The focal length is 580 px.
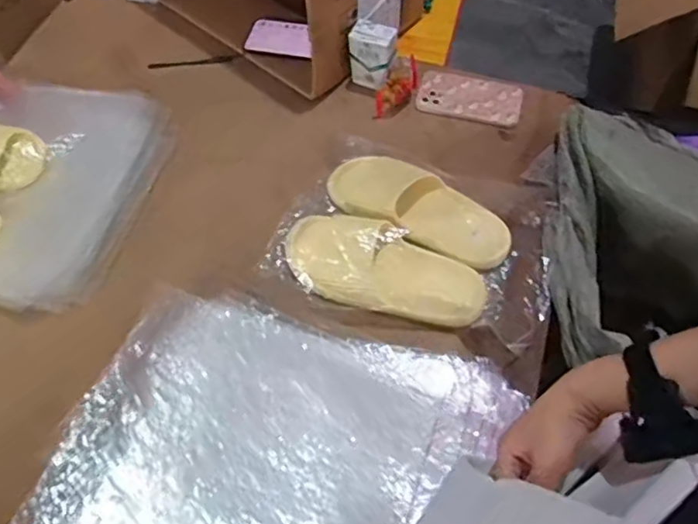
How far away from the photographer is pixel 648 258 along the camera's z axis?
0.776m

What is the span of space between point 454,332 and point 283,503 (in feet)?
0.883

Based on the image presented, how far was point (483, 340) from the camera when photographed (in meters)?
0.724

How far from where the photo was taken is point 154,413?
69.6 centimetres

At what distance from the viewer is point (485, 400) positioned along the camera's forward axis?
67.3cm

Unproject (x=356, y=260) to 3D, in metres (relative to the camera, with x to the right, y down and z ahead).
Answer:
(0.011, -0.007, 0.721)

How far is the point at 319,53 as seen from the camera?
2.607 feet

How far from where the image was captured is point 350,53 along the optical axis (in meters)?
0.829

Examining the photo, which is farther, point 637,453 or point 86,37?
point 86,37

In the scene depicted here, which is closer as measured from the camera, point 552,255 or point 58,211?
point 552,255

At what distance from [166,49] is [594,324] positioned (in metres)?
0.776

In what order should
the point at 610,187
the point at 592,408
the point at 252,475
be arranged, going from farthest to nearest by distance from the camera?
1. the point at 610,187
2. the point at 252,475
3. the point at 592,408

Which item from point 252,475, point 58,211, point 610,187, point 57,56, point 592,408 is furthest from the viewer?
point 57,56

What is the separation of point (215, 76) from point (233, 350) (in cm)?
45.6

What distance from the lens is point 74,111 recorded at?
867 mm

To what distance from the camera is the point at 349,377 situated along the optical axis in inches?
27.21

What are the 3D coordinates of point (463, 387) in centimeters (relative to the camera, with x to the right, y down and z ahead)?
(13.0, 13.5, 67.9)

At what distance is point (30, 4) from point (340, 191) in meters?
1.474

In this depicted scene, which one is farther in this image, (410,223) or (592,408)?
(410,223)

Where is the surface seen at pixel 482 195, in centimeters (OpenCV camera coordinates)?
(18.2, -9.3, 77.9)

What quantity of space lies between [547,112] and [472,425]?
1.519ft

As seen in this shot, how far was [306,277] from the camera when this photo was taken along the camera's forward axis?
2.455 feet

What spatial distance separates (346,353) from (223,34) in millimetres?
569
